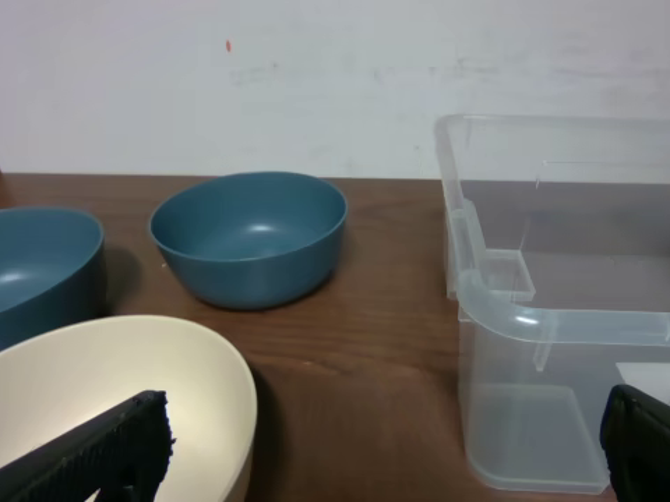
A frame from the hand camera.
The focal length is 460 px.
In the picture, is moving to the container near column 584, row 195 from the centre a move away from or towards the right edge?
Answer: towards
Which vertical edge of the frame is the closest one to the container near column 584, row 195, left or right?
Answer: right
